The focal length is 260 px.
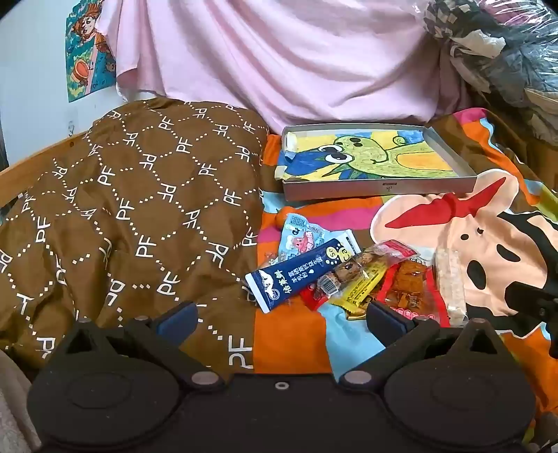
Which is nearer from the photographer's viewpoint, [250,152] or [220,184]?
[220,184]

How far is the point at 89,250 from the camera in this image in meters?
0.234

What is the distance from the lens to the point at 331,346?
224mm

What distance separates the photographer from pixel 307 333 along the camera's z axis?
238 millimetres

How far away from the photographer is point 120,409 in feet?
0.133

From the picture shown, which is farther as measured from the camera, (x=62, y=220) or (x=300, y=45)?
(x=300, y=45)

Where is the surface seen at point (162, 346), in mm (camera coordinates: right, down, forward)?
(-38, 33, 71)

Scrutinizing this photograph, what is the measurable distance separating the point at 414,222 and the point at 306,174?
0.208 metres

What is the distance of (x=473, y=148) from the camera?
1.316ft

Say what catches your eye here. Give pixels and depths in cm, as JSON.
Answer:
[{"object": "brown patterned quilt", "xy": [122, 209], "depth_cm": 32.0}, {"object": "small light-blue sachet", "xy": [302, 237], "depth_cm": 33.8}, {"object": "dark blue stick pack", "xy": [296, 274], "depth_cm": 29.4}]

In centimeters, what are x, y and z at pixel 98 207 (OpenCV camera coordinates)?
(-24.5, -4.4, 28.2)

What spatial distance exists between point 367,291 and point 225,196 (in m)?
0.232

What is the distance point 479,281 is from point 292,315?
26.1 cm

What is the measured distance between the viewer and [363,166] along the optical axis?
1.528 ft

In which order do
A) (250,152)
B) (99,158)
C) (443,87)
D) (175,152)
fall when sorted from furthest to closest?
(443,87) → (250,152) → (175,152) → (99,158)

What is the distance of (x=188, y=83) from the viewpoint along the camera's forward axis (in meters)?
0.509

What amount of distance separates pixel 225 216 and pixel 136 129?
0.845ft

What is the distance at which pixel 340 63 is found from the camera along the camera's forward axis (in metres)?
0.519
